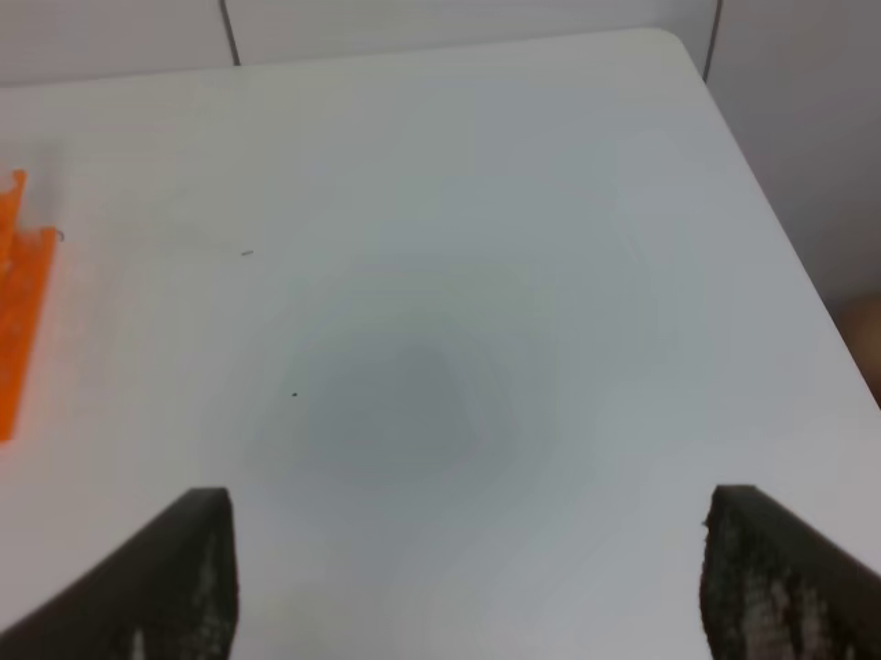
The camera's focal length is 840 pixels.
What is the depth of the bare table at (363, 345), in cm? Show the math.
Real size: about 46.5 cm
Endpoints: (36, 345), (843, 345)
Size in pixels = 843 - 36 = 807 px
Depth = focal length * real size / size in pixels = 840 * 46.5 / 807 = 48.4 cm
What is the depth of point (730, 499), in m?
0.110
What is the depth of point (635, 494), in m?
0.418
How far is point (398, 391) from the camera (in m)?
0.465
